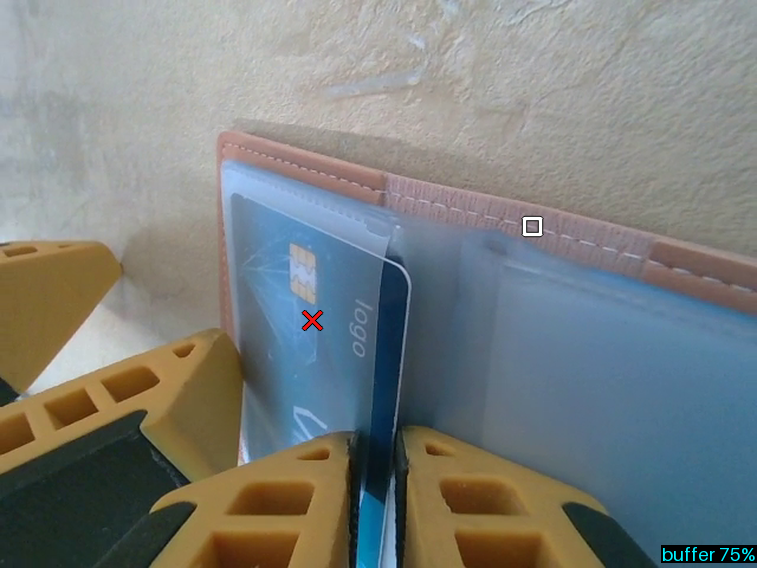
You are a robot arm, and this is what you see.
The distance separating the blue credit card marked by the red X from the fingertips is 3.2 cm.
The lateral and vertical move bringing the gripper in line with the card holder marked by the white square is 2.4 cm right and 4.7 cm up.
